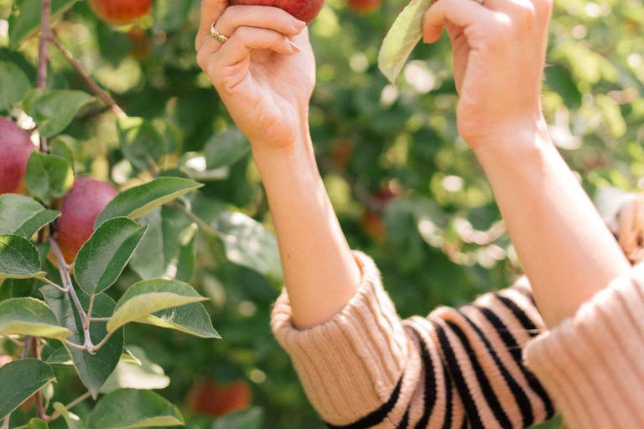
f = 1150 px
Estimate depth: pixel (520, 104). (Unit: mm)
1022 mm

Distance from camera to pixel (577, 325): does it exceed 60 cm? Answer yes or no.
yes

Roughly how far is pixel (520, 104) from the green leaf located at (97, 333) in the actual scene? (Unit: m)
0.419 m

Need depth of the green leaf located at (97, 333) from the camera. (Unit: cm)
96.5 cm

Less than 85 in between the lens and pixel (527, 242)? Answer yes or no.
yes

